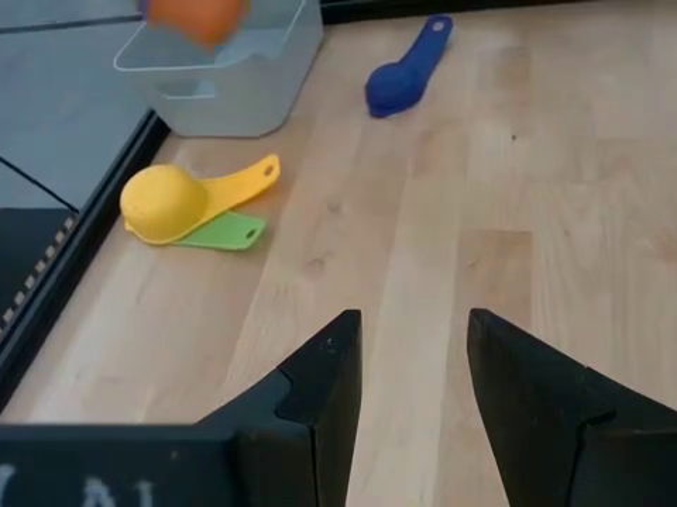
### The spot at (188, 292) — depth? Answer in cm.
35 cm.

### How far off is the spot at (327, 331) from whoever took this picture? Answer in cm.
9 cm.

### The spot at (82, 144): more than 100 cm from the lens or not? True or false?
True.

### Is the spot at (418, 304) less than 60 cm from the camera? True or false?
True.

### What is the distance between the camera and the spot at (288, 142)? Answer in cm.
42 cm.

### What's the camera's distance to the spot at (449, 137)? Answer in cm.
37 cm.

